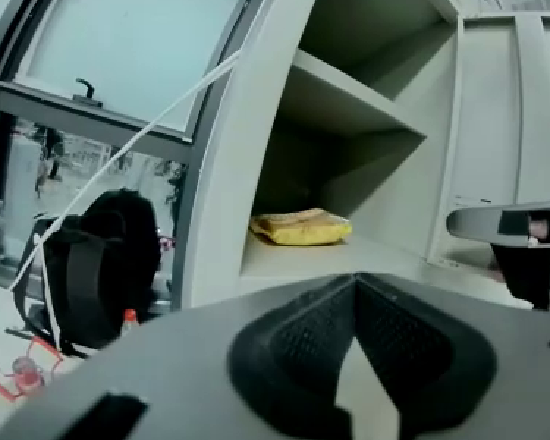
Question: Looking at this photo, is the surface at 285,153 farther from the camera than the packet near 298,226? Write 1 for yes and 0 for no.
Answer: 1

